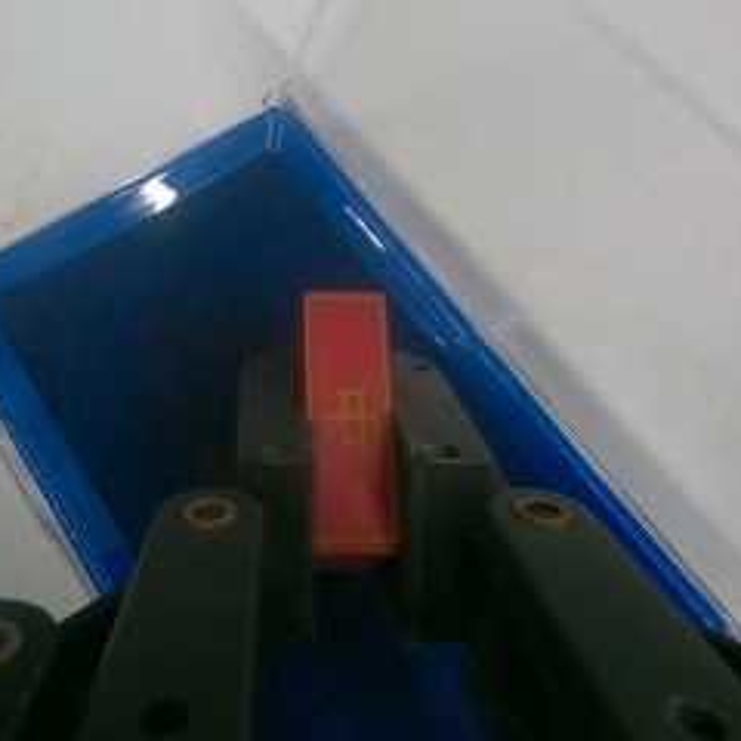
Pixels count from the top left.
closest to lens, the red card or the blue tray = red card
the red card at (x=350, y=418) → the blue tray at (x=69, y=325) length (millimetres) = 63
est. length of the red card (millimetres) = 37
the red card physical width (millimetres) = 11
